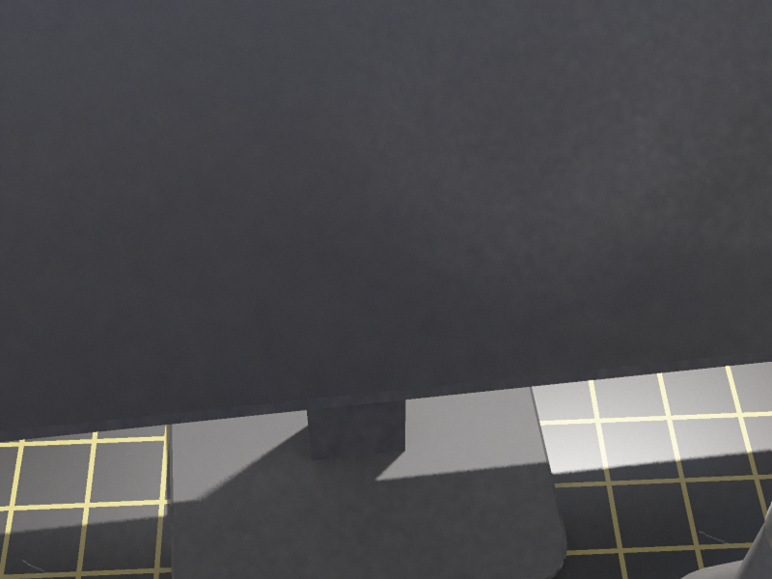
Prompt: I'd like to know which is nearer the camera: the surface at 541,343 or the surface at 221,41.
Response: Between the surface at 541,343 and the surface at 221,41, the one closer to the camera is the surface at 221,41.

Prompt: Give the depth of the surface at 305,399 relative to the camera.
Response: In this image, the depth of the surface at 305,399 is roughly 67.5 cm.

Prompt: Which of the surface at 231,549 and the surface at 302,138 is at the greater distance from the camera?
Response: Between the surface at 231,549 and the surface at 302,138, the more distant from the lens is the surface at 231,549.

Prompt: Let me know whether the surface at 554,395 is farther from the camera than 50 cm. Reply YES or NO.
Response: YES

